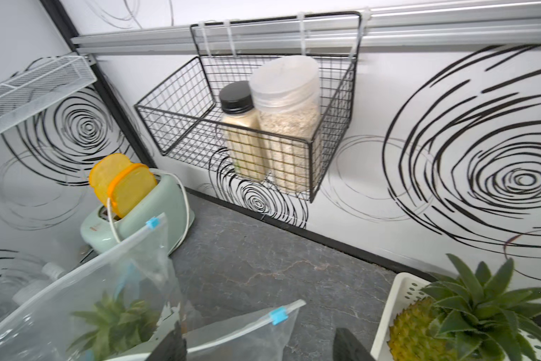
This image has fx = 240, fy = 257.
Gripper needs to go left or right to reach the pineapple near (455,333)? I'm going with right.
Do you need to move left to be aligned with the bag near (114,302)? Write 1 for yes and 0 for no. 1
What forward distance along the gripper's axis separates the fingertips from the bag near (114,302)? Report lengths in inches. That'd be 6.3 inches.
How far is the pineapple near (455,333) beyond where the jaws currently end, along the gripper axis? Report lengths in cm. Approximately 10.8 centimeters.
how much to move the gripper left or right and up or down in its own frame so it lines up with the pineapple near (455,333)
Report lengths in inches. Move 8.2 inches right and 5.5 inches down.
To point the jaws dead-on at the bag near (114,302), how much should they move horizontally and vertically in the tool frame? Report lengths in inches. You'd move 7.6 inches left and 6.2 inches down.
